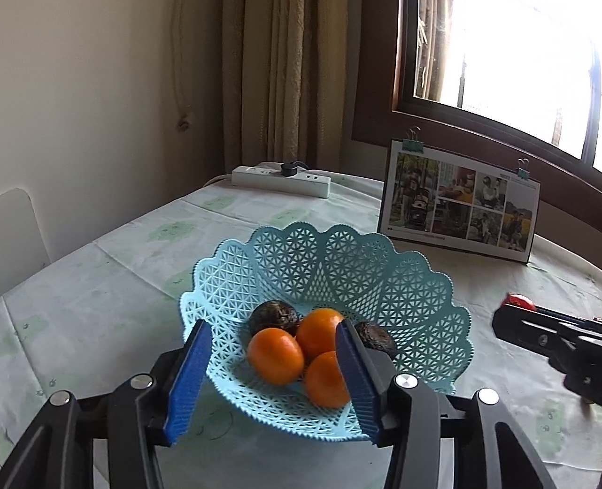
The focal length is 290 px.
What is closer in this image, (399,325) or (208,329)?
(208,329)

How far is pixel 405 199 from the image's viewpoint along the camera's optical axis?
395 millimetres

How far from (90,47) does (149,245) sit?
1.718 ft

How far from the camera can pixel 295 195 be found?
0.514 m

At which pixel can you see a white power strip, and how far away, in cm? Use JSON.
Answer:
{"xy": [281, 179], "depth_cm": 51.9}

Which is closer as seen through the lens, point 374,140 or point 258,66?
point 258,66

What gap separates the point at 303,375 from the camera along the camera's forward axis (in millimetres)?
188

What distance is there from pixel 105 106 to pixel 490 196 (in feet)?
2.604

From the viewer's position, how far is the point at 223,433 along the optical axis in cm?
15.1

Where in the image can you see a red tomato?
(521, 301)

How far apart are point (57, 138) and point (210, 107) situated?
0.475 metres

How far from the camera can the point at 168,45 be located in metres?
0.575

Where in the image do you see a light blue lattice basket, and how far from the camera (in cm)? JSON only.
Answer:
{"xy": [367, 255], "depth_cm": 28.4}

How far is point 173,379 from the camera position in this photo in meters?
0.072

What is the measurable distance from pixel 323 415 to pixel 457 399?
0.112 m

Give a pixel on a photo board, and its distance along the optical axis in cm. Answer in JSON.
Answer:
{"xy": [459, 202], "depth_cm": 38.7}

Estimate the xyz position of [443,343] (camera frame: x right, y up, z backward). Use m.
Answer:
(0.110, -0.073, -0.189)

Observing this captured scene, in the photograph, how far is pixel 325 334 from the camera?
19.4cm

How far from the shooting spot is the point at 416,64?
2.482 ft

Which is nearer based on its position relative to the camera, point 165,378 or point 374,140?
point 165,378

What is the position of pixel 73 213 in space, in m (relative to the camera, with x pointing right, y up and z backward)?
(-0.521, 0.078, -0.514)
